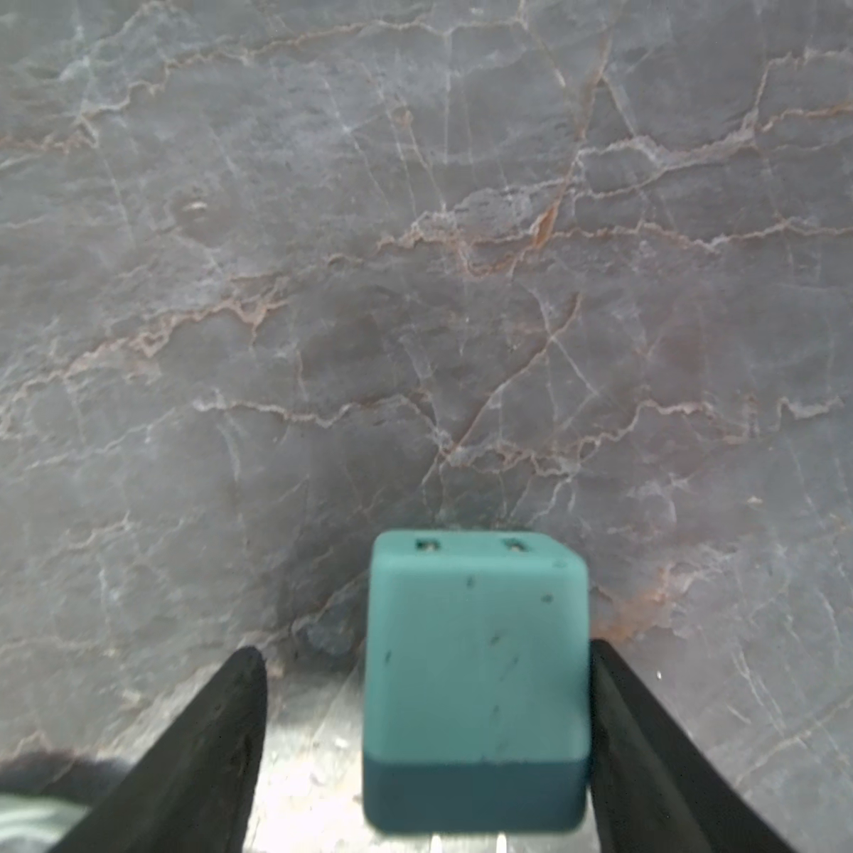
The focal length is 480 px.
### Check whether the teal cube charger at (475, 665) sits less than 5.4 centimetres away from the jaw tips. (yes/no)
yes

